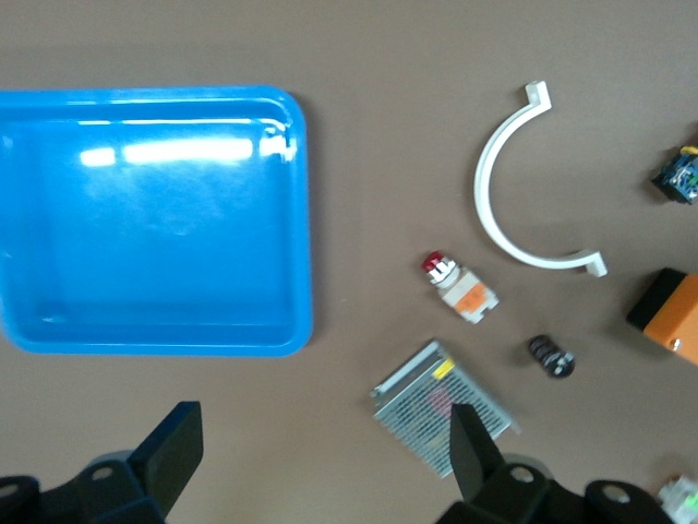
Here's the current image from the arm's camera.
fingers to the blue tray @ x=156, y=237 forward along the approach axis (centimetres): 29
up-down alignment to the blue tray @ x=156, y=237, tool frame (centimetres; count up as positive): 7
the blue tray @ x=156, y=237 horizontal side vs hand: left
